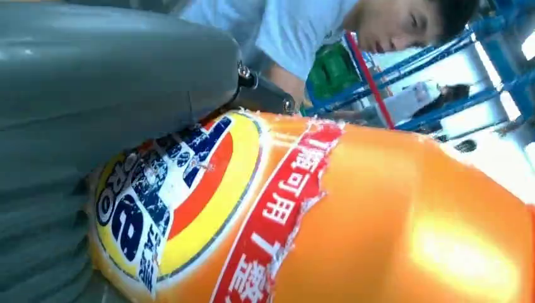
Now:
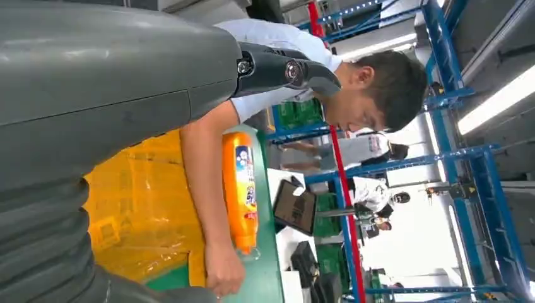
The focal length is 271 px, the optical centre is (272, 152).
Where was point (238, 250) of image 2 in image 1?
hidden
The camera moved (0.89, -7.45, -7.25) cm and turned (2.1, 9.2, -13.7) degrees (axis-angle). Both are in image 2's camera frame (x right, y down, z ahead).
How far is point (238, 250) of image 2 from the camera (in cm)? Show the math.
Same point in image 1: hidden, so can't triangulate
Estimated depth: about 57.0 cm
